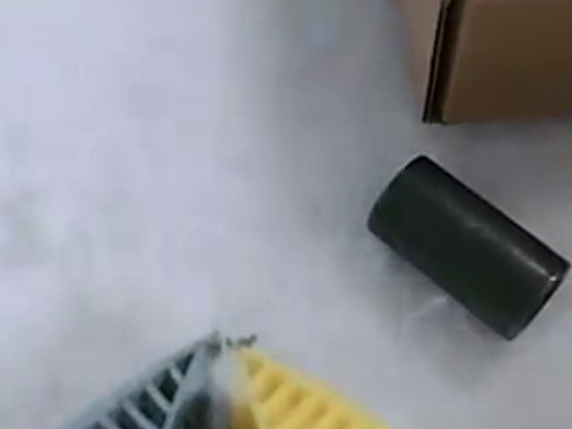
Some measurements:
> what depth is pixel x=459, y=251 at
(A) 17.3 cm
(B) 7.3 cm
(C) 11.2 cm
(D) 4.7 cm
A
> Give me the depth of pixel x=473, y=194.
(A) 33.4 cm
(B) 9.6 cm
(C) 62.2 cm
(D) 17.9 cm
D
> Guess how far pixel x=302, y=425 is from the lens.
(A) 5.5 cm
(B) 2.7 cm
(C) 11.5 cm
C
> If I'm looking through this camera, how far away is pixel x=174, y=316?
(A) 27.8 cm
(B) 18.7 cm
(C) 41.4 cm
B
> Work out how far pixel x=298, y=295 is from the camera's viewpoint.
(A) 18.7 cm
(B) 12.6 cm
A
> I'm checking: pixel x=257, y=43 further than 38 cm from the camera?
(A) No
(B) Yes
A
